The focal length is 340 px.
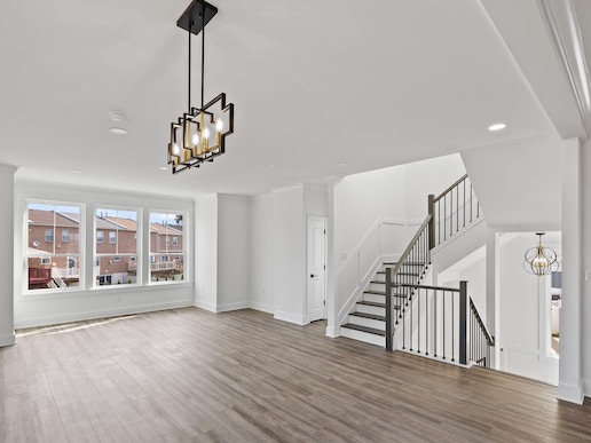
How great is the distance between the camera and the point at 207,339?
537 centimetres

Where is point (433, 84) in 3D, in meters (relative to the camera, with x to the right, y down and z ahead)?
(0.99, -0.99, 2.47)

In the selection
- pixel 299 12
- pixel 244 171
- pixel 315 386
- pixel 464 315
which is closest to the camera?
pixel 299 12

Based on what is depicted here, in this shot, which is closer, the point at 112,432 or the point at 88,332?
the point at 112,432

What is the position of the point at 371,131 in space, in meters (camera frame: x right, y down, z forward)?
(0.77, -0.92, 3.46)

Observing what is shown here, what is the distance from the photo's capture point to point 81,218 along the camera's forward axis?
6.66 meters

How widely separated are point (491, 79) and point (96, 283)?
7.41 meters

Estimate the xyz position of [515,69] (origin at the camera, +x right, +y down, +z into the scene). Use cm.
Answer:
(143, -99, 225)

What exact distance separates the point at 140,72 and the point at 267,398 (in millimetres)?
3098

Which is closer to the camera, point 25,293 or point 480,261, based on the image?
point 25,293

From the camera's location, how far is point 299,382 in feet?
12.3

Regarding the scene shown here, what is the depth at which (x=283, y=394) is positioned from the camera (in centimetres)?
346

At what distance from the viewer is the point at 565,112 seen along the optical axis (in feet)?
9.23

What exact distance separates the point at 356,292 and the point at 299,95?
4.33 meters

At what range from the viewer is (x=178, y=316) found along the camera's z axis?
7006 millimetres

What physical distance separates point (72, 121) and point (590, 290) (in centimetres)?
532

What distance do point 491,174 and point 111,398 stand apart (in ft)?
16.5

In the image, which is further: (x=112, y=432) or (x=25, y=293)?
(x=25, y=293)

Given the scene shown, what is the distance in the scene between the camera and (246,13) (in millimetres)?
1680

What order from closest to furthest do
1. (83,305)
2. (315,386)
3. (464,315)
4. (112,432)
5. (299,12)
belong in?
(299,12), (112,432), (315,386), (464,315), (83,305)

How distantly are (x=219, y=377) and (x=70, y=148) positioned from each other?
3.27 m

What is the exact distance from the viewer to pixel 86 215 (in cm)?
667

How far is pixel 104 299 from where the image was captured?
6850 mm
